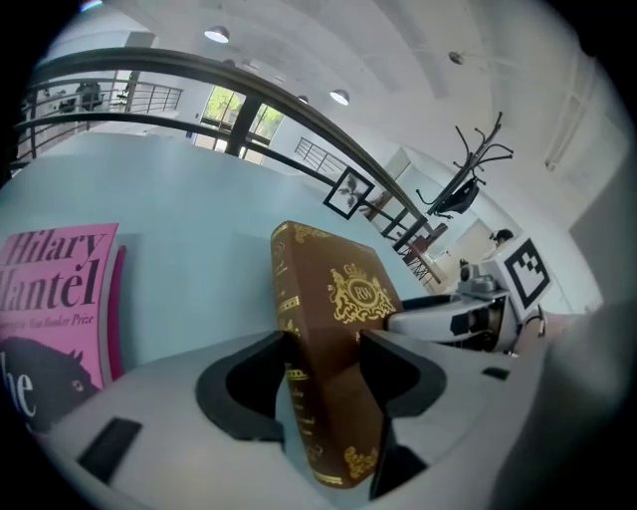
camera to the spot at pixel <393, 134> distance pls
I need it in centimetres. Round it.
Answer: The spot at pixel <393, 134> is at a depth of 279 centimetres.
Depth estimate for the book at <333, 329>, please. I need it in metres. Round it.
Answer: Relative to the camera, the book at <333, 329> sits at a depth of 0.11 metres.
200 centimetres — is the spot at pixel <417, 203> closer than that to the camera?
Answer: no
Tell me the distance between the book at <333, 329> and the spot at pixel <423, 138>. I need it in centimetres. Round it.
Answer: In the real scene, the book at <333, 329> and the spot at pixel <423, 138> are separated by 397 centimetres, point to point.
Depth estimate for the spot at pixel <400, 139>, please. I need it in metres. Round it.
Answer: The estimated depth of the spot at pixel <400, 139> from the camera is 2.69 metres.
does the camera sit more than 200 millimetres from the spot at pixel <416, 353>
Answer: no
